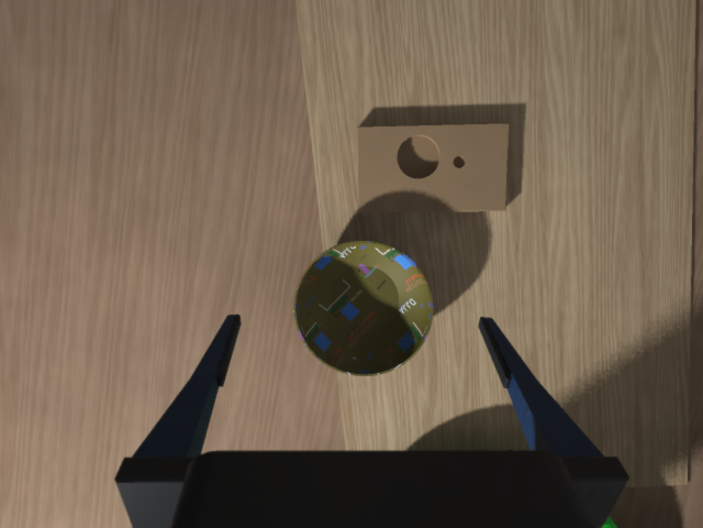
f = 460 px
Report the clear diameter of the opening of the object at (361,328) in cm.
8.6
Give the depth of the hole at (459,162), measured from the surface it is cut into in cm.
0.3
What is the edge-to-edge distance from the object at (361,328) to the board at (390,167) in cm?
2.0
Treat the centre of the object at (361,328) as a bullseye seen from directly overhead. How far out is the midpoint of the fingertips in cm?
3.2
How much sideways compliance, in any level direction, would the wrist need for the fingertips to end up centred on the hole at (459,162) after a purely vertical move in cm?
8.2
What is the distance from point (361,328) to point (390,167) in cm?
11.1
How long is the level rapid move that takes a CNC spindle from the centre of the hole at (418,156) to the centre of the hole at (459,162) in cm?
2.6
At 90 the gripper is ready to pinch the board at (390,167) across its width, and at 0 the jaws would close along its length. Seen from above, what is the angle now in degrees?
2
